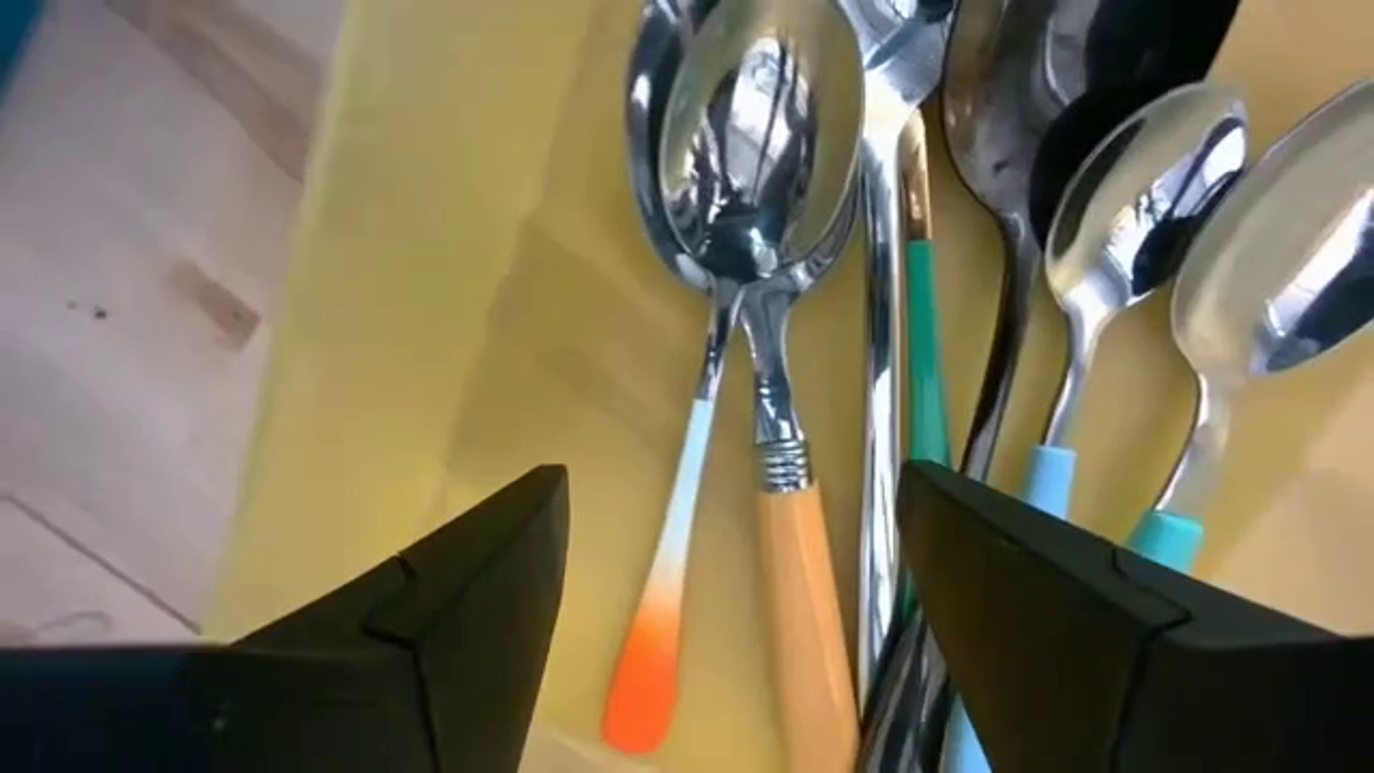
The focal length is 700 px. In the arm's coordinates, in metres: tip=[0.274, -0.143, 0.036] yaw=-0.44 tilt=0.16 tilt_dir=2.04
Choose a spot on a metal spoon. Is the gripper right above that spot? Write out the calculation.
Metal spoon: at (1042, 52)
Going straight down, the gripper lands at: (758, 418)
Error right in the image ≈ 0.047 m
Error up in the image ≈ 0.070 m
Image right, in the arm's axes = (cos(yaw), sin(yaw)) = (cos(-0.44), sin(-0.44)) = (0.905, -0.426)
Image up, in the arm's axes = (-sin(yaw), cos(yaw)) = (0.426, 0.905)
Move = error right × image right + error up × image up = 0.047 × (0.905, -0.426) + 0.070 × (0.426, 0.905) = (0.072, 0.043) m
Target = tip + move = (0.274, -0.143) + (0.072, 0.043) = (0.346, -0.100) m
Distance to move = √(0.072² + 0.043²) = 0.084 m
Lined up (within 0.02 m)? 0.084 ≥ 0.02, so no
